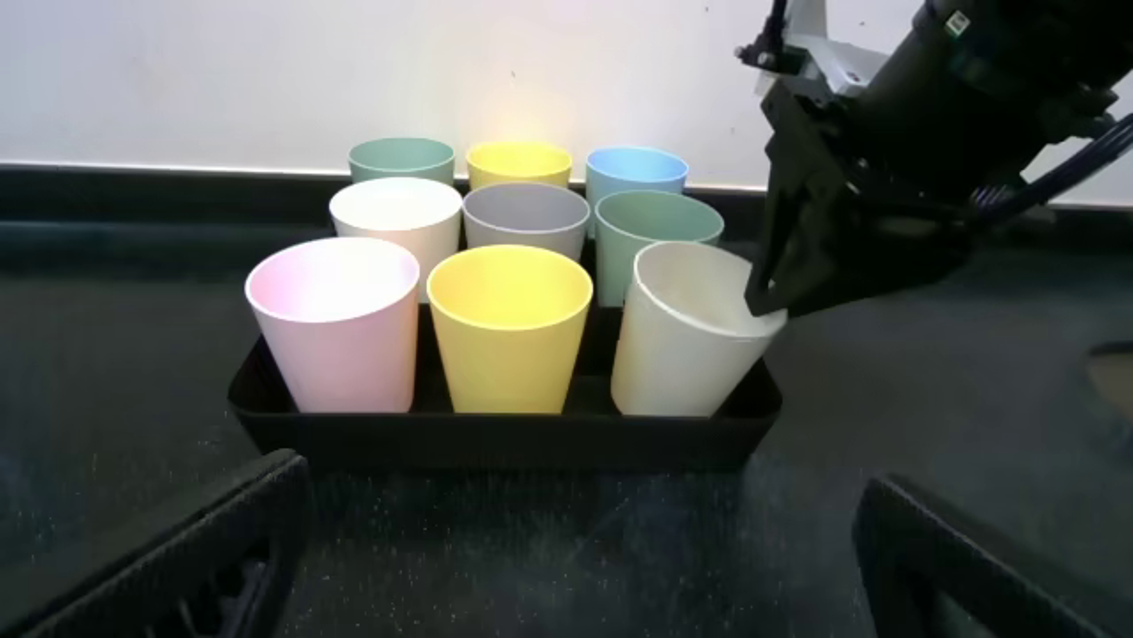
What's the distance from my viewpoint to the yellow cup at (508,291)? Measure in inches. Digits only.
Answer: 11.6
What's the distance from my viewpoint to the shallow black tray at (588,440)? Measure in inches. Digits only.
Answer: 10.6
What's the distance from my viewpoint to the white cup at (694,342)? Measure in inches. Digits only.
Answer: 9.8
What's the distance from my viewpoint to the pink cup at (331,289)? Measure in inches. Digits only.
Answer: 11.4
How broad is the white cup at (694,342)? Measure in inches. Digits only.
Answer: 2.5
